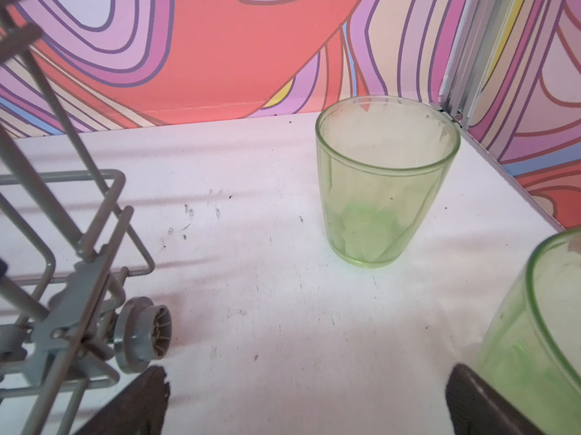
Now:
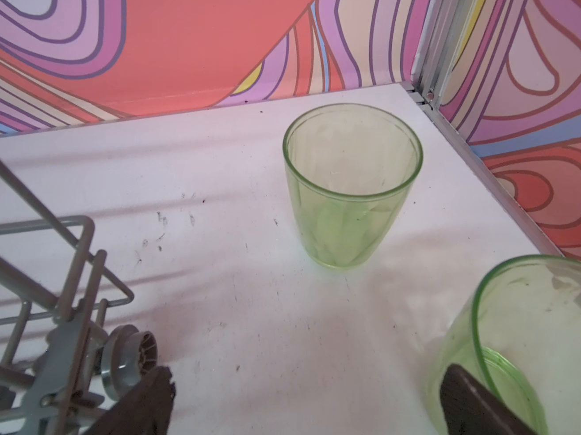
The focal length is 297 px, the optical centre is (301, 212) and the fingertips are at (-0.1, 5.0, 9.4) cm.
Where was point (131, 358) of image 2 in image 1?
[144, 330]
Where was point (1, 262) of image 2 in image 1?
[39, 181]
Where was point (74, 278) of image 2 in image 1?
[100, 221]
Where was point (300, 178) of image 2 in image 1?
[331, 153]
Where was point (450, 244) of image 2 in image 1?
[486, 249]
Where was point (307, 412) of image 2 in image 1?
[330, 410]
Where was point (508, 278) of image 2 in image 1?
[562, 259]
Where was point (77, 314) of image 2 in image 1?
[98, 257]
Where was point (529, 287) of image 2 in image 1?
out of view
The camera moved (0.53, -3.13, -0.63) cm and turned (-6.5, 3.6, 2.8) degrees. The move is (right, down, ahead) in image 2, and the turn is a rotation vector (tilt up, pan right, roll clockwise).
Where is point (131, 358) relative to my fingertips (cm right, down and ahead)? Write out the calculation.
In image 1: (144, 330)
Lens distortion: small
With the camera's turn undone = (144, 330) rotated by (6.5, -3.6, -2.8) degrees = (131, 304)
Parallax in y = 304 - 358 = -54 px
Pixels from centre = 304 - 212 = 92 px
Depth = (focal length × move down - pixels from centre × move ahead) / parallax = (297 × (-3.13) - 92 × (-0.63)) / (-54) = (-929.61 - (-57.96)) / (-54) = -871.65 / (-54) = 16.1 cm
Right of the camera ≈ -9.2 cm
Down from the camera ≈ 7.4 cm
Offset = (right, down, depth) - fingertips = (-9.2, 7.4, 16.1) - (-0.1, 5.0, 9.4) = (-9.1, 2.4, 6.7) cm
Would the fingertips close on that exact spot? no
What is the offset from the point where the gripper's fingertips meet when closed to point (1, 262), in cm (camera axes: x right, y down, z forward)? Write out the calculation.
In image 1: (39, 181)
Lens distortion: small
With the camera's turn undone = (39, 181) rotated by (6.5, -3.6, -2.8) degrees = (-3, 158)
Parallax in y = 158 - 262 = -104 px
Pixels from centre = 158 - 212 = -54 px
Depth = (focal length × move down - pixels from centre × move ahead) / parallax = (297 × (-3.13) - (-54) × (-0.63)) / (-104) = (-929.61 - 34.02) / (-104) = -963.63 / (-104) = 9.3 cm
Right of the camera = (x - centre x) × depth / focal length = (1 - 301) × 9.3 / 297 = -9.4 cm
Down from the camera = (y - centre y) × depth / focal length = (262 - 212) × 9.3 / 297 = 1.6 cm
Offset = (right, down, depth) - fingertips = (-9.4, 1.6, 9.3) - (-0.1, 5.0, 9.4) = (-9.3, -3.4, -0.1) cm
Would the fingertips close on that exact spot? no
